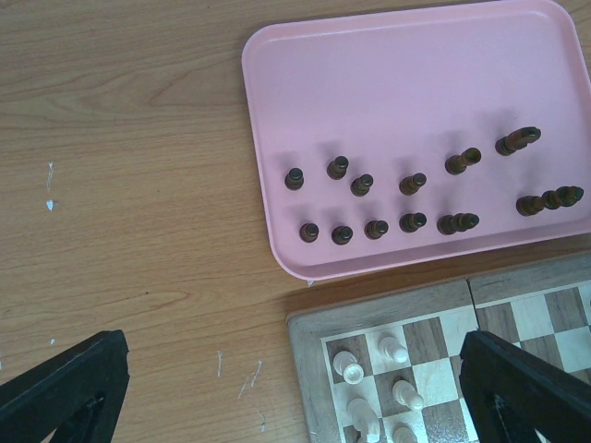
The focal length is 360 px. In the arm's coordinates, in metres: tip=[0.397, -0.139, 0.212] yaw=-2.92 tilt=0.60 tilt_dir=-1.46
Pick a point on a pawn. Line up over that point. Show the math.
Pawn: pixel (404, 394)
Where the gripper would land: (276, 305)
Offset right in the image ≈ 0.089 m
Offset up in the image ≈ -0.059 m
Image right, in the arm's axes = (cos(yaw), sin(yaw)) = (cos(-2.92), sin(-2.92)) = (-0.976, -0.220)
Image up, in the arm's axes = (-sin(yaw), cos(yaw)) = (0.220, -0.976)
Move = offset right × image right + offset up × image up = 0.089 × (-0.976, -0.220) + (-0.059) × (0.220, -0.976) = (-0.100, 0.038) m
Goal = tip + move = (0.397, -0.139) + (-0.100, 0.038) = (0.297, -0.101) m
Distance to move = √((-0.100)² + 0.038²) = 0.107 m
Lined up before the move (within 0.02 m)? 0.107 ≥ 0.02, so no
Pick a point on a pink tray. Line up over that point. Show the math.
Pink tray: pixel (394, 91)
Where the gripper would land: (276, 305)
Offset right in the image ≈ 0.103 m
Offset up in the image ≈ 0.185 m
Image right, in the arm's axes = (cos(yaw), sin(yaw)) = (cos(-2.92), sin(-2.92)) = (-0.976, -0.220)
Image up, in the arm's axes = (-sin(yaw), cos(yaw)) = (0.220, -0.976)
Move = offset right × image right + offset up × image up = 0.103 × (-0.976, -0.220) + 0.185 × (0.220, -0.976) = (-0.060, -0.203) m
Goal = tip + move = (0.397, -0.139) + (-0.060, -0.203) = (0.337, -0.342) m
Distance to move = √((-0.060)² + (-0.203)²) = 0.212 m
Lined up before the move (within 0.02 m)? 0.212 ≥ 0.02, so no
